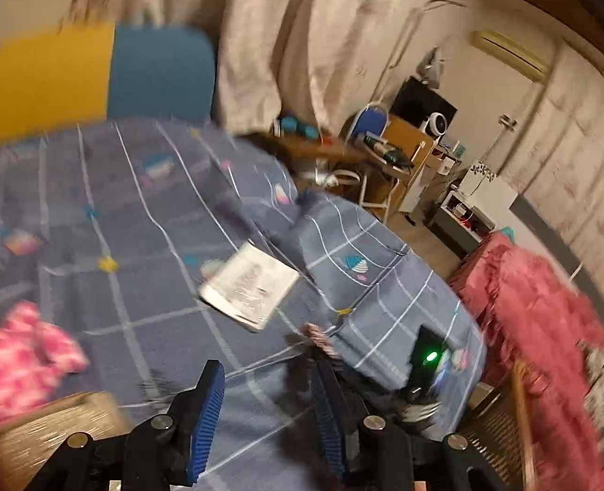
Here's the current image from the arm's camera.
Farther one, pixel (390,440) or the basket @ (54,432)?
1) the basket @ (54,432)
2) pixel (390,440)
1
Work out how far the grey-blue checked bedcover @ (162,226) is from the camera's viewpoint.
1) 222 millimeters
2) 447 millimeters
2
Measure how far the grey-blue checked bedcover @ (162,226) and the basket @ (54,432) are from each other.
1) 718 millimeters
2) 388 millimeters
2
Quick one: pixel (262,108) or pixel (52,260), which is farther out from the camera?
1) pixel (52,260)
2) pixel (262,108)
2
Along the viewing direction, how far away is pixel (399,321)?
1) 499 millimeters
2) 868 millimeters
1
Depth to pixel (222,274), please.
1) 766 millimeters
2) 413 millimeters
2
